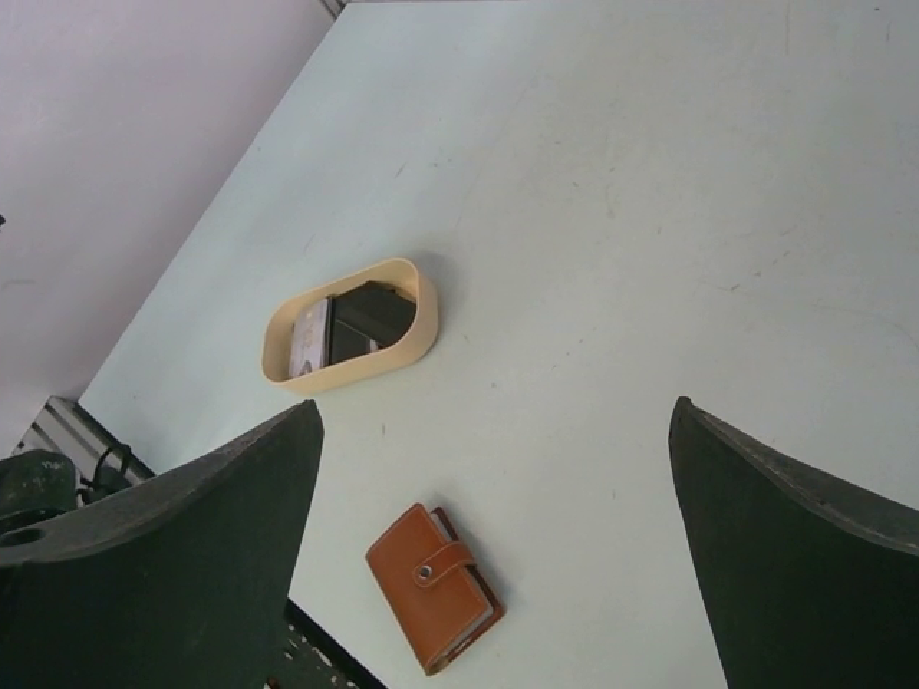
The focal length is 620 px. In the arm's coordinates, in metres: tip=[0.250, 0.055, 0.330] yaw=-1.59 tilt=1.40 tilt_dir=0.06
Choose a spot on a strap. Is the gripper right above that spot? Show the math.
Strap: at (451, 559)
Where the gripper would land: (704, 577)
Offset right in the image: about -0.177 m
Offset up in the image: about 0.021 m
Image right, in the arm's axes = (cos(yaw), sin(yaw)) = (cos(-1.59), sin(-1.59)) = (-0.019, -1.000)
Image up, in the arm's axes = (-sin(yaw), cos(yaw)) = (1.000, -0.019)
Move = offset right * image right + offset up * image up = -0.177 * (-0.019, -1.000) + 0.021 * (1.000, -0.019) = (0.024, 0.177) m
New position = tip + move = (0.250, 0.055) + (0.024, 0.177) = (0.274, 0.232) m
Distance to move = sqrt(0.024^2 + 0.177^2) = 0.179 m
Lined up (within 0.02 m)? 0.179 >= 0.02, so no
